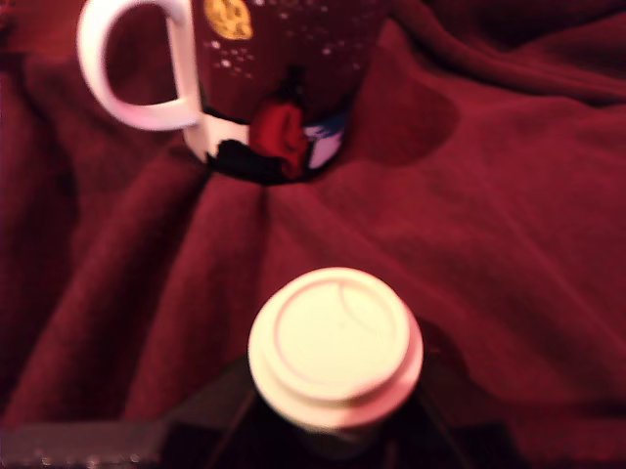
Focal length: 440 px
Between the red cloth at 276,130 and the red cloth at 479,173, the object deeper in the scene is the red cloth at 479,173.
